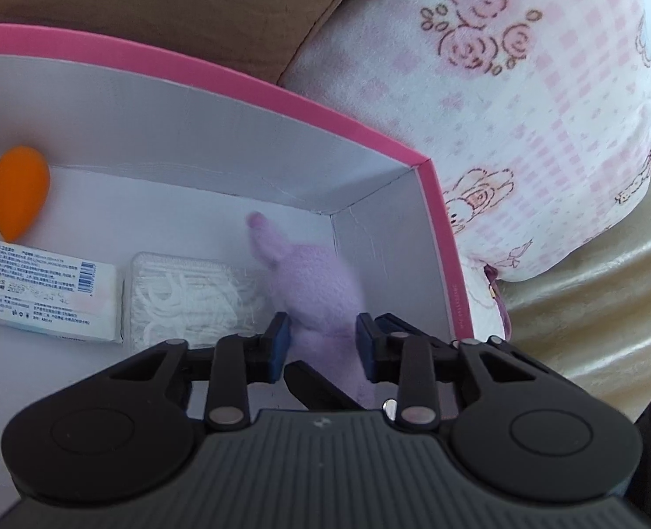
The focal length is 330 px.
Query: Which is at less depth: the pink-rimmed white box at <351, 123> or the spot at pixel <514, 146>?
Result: the pink-rimmed white box at <351, 123>
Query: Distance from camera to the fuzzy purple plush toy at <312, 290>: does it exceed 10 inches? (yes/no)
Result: no
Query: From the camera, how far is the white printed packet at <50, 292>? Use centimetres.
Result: around 12 centimetres
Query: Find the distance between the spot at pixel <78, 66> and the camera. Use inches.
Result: around 3 inches
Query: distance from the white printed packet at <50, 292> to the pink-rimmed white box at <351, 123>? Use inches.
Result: around 7 inches
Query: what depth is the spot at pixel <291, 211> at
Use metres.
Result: around 0.26 metres
